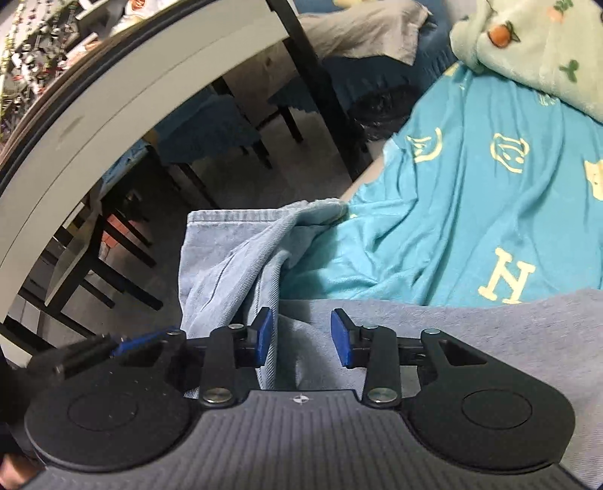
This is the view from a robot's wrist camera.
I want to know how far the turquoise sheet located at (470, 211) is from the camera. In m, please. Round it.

Somewhere near 0.24 m.

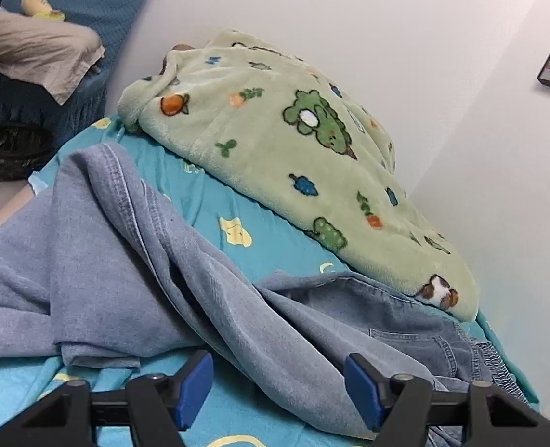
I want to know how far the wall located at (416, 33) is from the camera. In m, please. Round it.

Somewhere near 1.11 m.

